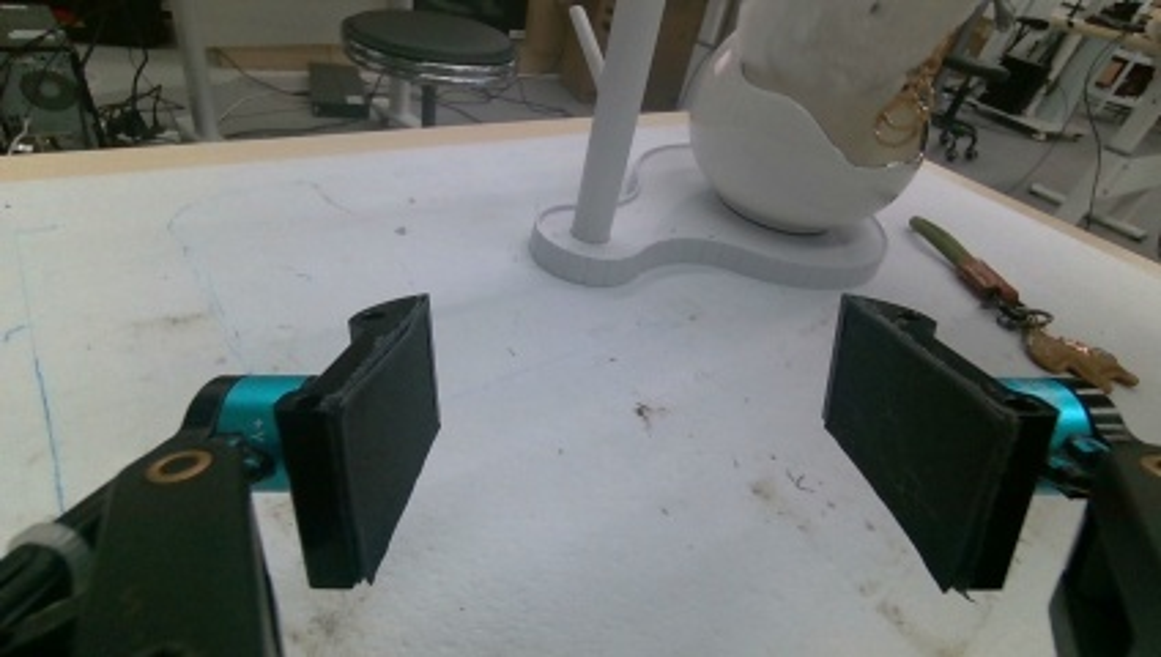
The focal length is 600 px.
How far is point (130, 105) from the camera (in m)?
1.642
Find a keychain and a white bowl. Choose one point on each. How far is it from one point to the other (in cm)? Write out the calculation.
Keychain: pixel (1061, 354), depth ≈ 32.0 cm
White bowl: pixel (779, 171), depth ≈ 31.7 cm
Difference in the image plane ≈ 18.3 cm
Depth difference = 32.0 − 31.7 = 0.3 cm
Total distance = √(difference in the image plane² + depth difference²) = √(18.3² + 0.3²) = 18.3 cm
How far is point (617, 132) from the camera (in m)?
0.272
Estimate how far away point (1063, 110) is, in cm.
361.8
